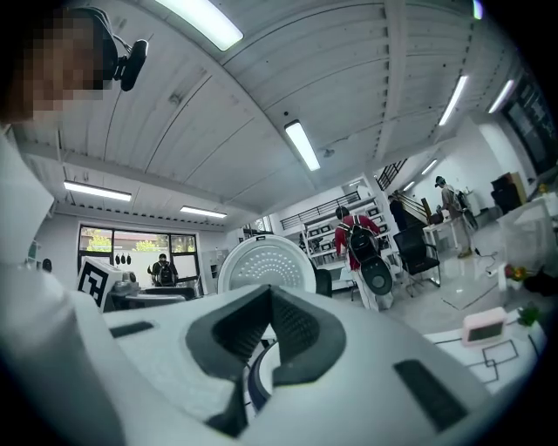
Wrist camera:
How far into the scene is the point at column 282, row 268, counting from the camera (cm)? 37 centimetres
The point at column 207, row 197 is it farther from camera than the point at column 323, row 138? Yes
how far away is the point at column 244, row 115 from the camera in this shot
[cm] 135 centimetres
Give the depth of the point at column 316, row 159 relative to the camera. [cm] 198 centimetres
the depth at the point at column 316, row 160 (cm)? 200 centimetres
